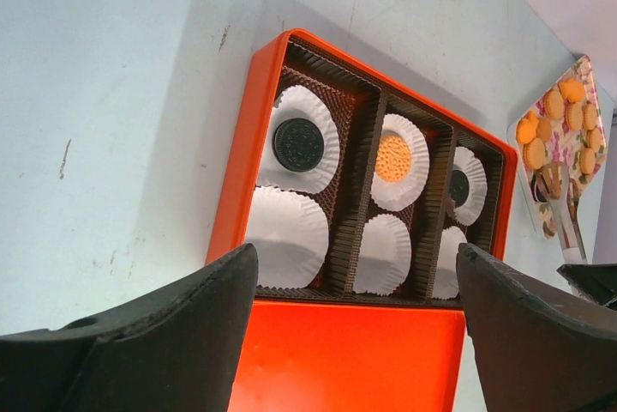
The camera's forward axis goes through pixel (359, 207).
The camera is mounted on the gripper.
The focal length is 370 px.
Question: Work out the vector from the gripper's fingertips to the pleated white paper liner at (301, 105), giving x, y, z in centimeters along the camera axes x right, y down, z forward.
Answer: (-4.9, -10.6, 17.0)

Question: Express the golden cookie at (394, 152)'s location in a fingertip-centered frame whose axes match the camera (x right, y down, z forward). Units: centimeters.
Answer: (3.7, -7.4, 23.2)

